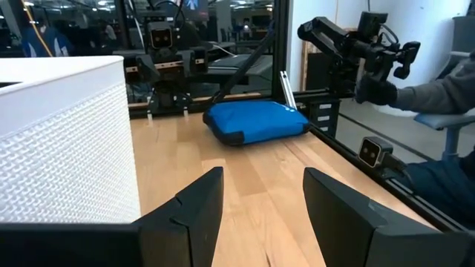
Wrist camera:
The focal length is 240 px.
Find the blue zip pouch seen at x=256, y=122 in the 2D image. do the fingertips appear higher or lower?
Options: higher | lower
lower

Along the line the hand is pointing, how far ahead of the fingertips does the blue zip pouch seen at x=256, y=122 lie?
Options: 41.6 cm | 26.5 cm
41.6 cm

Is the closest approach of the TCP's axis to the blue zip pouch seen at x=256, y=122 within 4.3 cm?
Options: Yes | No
No

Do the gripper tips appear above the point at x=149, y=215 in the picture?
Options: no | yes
yes

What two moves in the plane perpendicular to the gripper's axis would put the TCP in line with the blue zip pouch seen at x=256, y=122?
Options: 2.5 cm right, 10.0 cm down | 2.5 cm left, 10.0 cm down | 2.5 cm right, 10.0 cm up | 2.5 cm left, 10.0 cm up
2.5 cm right, 10.0 cm down

